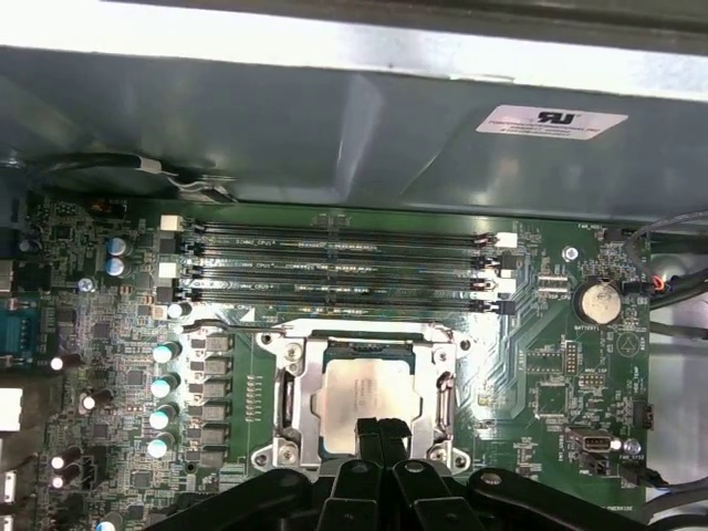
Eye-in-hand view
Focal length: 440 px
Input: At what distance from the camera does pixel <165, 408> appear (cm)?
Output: 19.5
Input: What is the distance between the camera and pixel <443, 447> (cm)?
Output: 20.4
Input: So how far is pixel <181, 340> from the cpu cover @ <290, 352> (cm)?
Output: 5.0
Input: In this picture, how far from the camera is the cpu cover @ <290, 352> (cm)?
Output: 19.9
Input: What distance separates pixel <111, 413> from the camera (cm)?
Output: 19.7
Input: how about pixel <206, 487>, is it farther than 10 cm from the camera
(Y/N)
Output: Y.
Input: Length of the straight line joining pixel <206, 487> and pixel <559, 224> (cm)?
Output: 21.0
